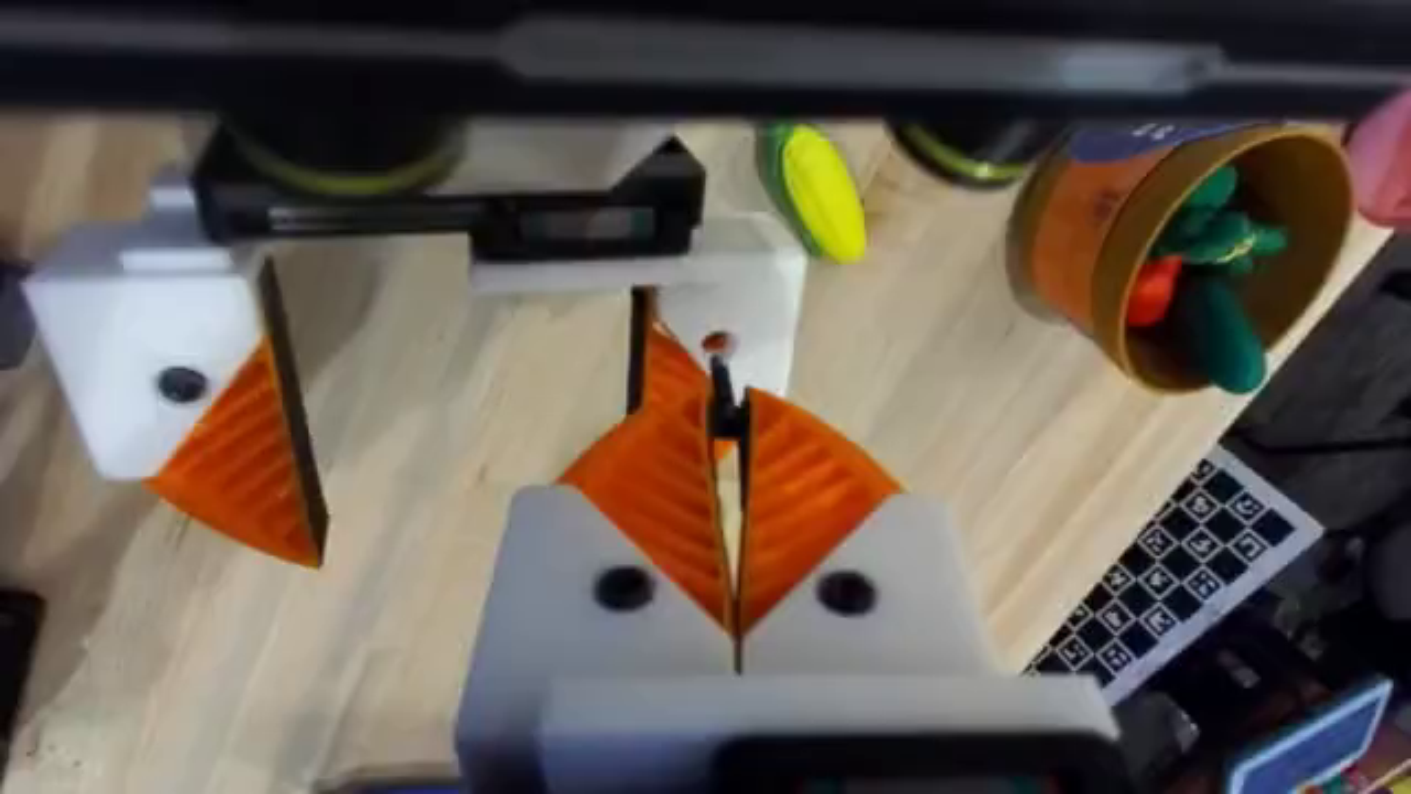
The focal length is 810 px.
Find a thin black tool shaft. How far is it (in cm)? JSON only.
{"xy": [722, 409], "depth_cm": 18.9}
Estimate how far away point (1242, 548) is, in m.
1.47
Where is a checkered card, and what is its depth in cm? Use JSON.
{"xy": [1147, 585], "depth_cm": 153.3}
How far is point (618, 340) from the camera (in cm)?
41.5
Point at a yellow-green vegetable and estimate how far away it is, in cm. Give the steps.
Location: (821, 188)
Edge pixels: (776, 207), (852, 176)
Apparent span = √((852 - 776)² + (207 - 176)²) = 82 px
True span ≈ 3.9 cm
Depth = focal length × true span / apparent span = 810 × 3.9 / 82 = 38.5 cm
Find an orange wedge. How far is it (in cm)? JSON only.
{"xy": [217, 413], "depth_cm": 19.2}
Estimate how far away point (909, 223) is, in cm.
43.6
